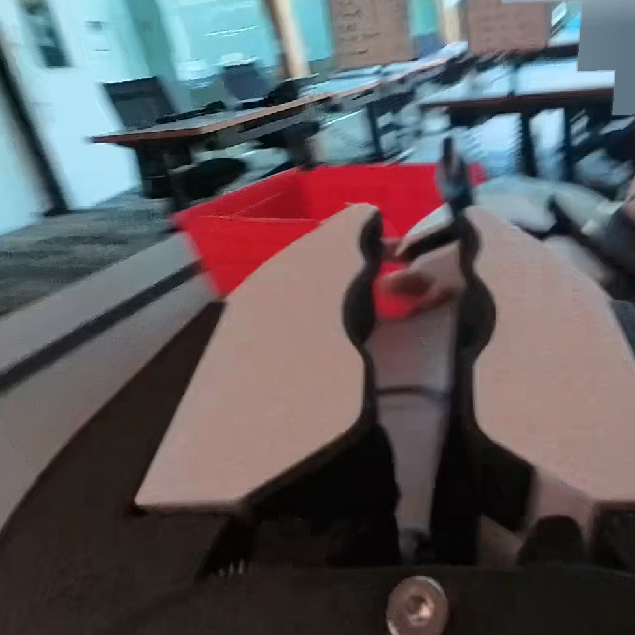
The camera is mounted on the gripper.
How far does the camera sit from the spot at pixel (x=239, y=518)? In cm, please. Roughly is fine.
Answer:
7 centimetres
How far does the camera sit from the spot at pixel (x=19, y=11)? In cm, please. Roughly is fine.
Answer:
469 centimetres
How far does the camera sit from the spot at pixel (x=182, y=516)? In cm, please. Roughly is fine.
Answer:
7 centimetres
How far does the camera sit from the spot at pixel (x=165, y=555)? In cm, please. Roughly is fine.
Answer:
7 centimetres
How far does the camera sit from the spot at pixel (x=270, y=144)? In cm, please. Roughly is fine.
Answer:
381 centimetres
How far does the camera sit from the spot at pixel (x=213, y=427)? In cm, please. Roughly is fine.
Answer:
8 centimetres
